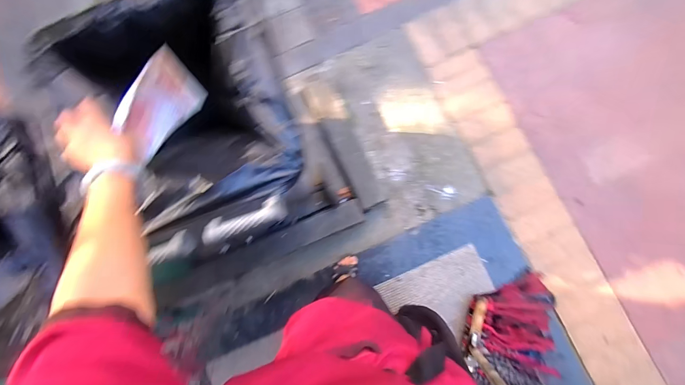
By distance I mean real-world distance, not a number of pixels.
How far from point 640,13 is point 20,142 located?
2.00 meters

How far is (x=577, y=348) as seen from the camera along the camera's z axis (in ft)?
3.94

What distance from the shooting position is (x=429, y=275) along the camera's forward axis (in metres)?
1.25

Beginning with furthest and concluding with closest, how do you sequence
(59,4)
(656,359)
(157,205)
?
(59,4), (656,359), (157,205)

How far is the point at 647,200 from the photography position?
49.31 inches

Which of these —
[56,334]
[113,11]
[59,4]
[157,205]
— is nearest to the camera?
[56,334]

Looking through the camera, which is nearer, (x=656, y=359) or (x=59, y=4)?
(x=656, y=359)

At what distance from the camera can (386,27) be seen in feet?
4.77

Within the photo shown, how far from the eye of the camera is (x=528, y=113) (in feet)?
4.49

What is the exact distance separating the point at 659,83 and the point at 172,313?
202.1cm

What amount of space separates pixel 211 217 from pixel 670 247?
63.09 inches

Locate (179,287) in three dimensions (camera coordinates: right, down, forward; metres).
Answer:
(-0.612, 0.357, 1.188)

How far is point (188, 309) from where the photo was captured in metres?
1.22

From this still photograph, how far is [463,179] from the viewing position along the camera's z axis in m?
1.29

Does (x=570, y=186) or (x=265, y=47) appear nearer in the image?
(x=265, y=47)

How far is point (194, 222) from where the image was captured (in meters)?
0.58

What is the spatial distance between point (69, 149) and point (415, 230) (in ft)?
3.61

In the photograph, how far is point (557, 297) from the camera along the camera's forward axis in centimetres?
120.8

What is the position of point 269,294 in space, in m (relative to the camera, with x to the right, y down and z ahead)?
(-0.295, 0.408, 1.280)

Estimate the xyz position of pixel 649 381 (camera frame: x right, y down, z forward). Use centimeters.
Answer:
(107.9, 66.4, 115.5)

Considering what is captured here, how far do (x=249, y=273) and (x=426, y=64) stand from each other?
44.34 inches

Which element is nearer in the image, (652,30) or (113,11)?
(113,11)

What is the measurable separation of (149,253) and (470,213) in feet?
3.66
